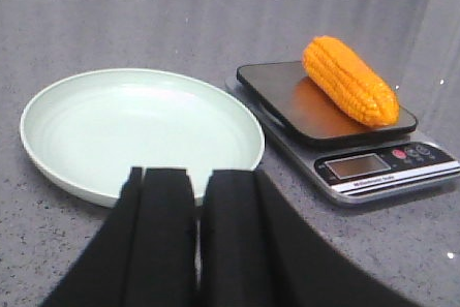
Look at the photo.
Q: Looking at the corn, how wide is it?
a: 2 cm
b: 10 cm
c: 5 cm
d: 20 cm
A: c
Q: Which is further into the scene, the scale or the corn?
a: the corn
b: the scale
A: a
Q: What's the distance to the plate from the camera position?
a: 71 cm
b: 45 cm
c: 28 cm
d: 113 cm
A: b
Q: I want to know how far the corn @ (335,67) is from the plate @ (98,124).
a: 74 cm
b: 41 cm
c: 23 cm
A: c
